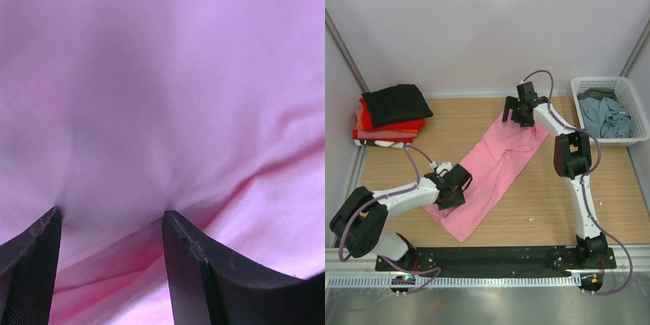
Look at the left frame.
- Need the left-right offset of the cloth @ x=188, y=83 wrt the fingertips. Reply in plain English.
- It comes to 1.1 inches right.
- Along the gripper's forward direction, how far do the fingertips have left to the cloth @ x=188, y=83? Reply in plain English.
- I'd say 1.0 inches.
